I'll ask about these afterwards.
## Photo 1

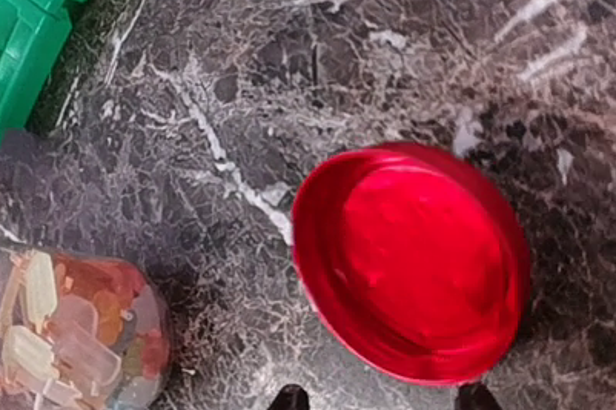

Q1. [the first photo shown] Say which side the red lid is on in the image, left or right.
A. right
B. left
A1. A.

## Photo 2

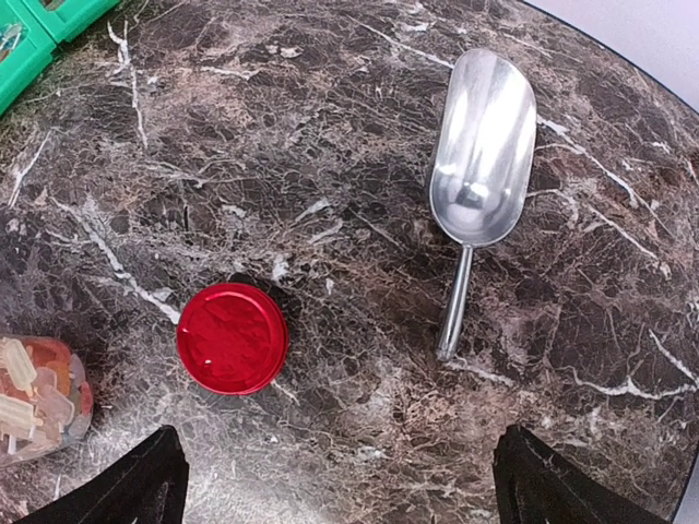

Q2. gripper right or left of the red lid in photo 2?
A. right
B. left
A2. A.

